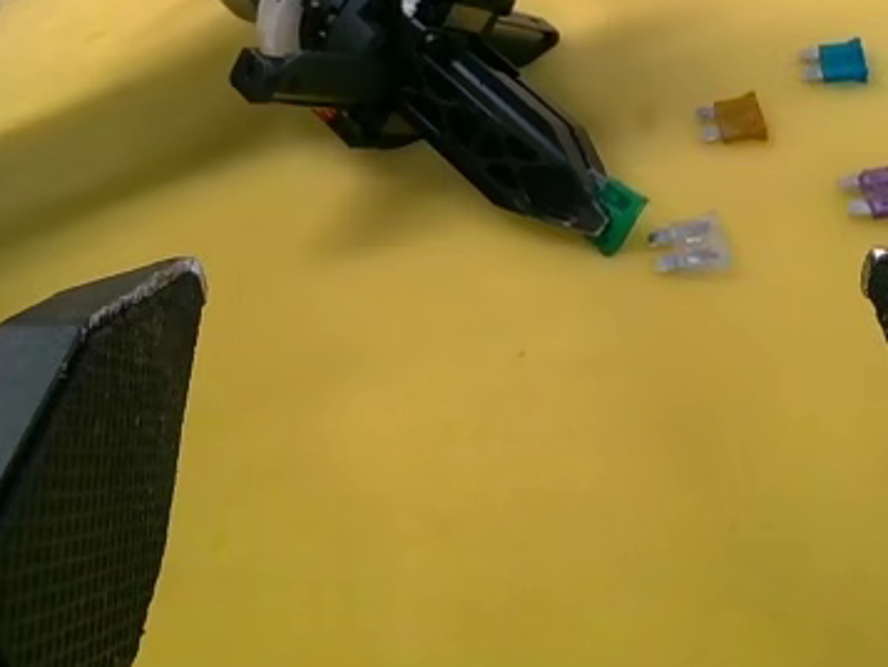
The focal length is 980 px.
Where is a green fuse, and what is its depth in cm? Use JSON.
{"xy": [625, 205], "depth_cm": 26.6}
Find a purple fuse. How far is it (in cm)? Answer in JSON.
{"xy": [884, 192], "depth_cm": 26.4}
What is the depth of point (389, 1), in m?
0.287
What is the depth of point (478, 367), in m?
0.238
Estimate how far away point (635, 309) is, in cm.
24.8
